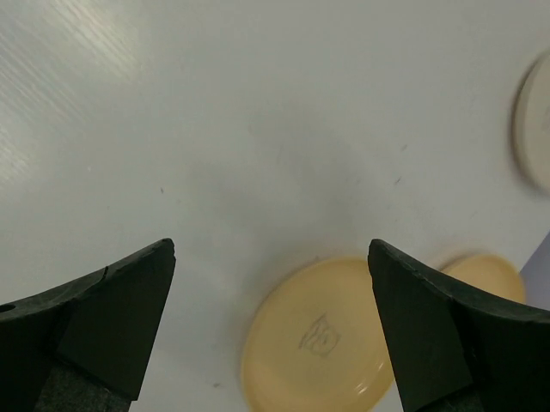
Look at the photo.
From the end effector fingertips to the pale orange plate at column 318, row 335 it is 0.251 meters.
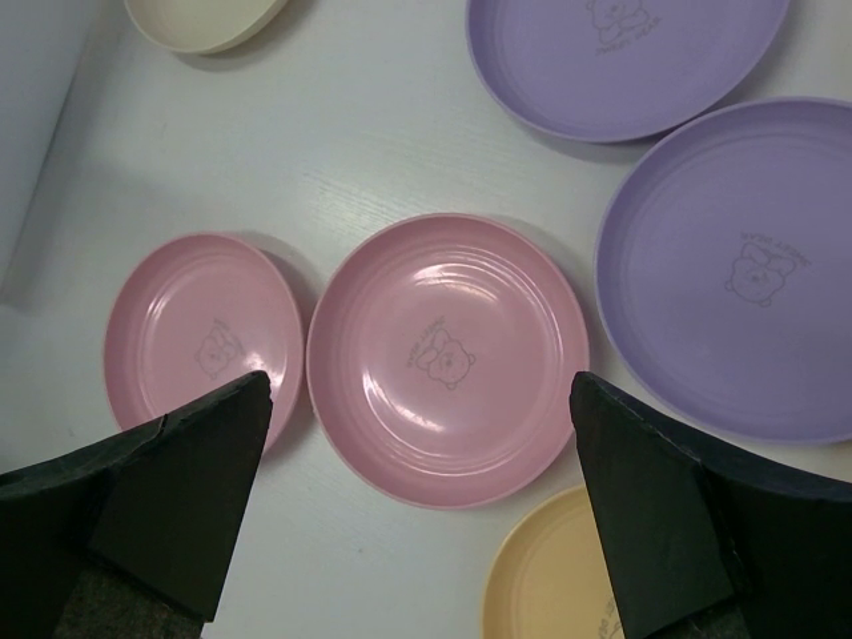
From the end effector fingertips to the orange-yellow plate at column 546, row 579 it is 0.255 meters.
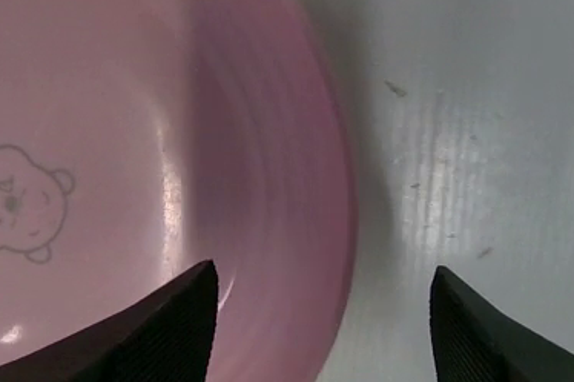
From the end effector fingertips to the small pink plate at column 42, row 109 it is 0.091 meters.
